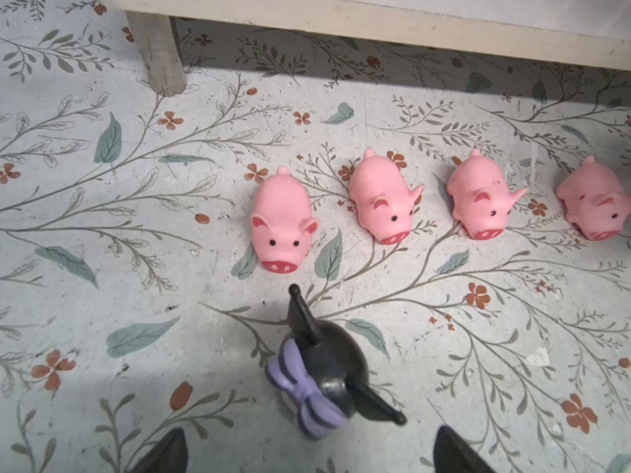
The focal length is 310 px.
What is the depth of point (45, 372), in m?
0.129
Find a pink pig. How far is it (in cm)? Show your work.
Location: (283, 222)
Endpoints: (264, 180), (299, 265)
Size in the image = √((299 - 264)² + (265 - 180)²) = 92 px
Physical size ≈ 4.3 cm
Depth = focal length · physical size / size in the image = 310 · 4.3 / 92 = 14.5 cm
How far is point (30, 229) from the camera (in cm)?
15.0
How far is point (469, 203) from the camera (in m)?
0.178
